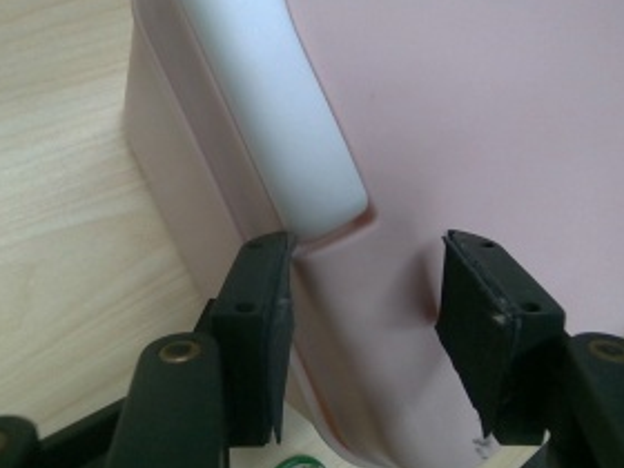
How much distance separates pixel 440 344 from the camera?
11.3 cm

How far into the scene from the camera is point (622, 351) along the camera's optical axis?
6.7 centimetres

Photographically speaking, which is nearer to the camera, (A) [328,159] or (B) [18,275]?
(A) [328,159]

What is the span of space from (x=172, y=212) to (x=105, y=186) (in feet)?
0.128

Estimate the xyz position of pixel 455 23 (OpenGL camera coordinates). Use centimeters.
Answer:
(3.9, 5.7, -13.0)

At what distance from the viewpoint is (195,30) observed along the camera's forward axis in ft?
0.312

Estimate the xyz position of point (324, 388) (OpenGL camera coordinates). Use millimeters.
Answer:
(3, -38, -117)

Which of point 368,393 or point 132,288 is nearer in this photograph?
point 368,393

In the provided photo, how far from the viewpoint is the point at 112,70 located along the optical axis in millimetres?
230

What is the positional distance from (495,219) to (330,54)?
6.3 centimetres

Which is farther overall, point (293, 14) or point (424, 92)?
point (424, 92)

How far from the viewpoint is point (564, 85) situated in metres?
0.153

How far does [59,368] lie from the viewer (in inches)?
8.41

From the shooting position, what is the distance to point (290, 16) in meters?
0.099

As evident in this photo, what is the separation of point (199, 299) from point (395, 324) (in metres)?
0.154

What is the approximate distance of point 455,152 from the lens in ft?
0.412

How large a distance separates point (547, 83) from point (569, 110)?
0.51 inches
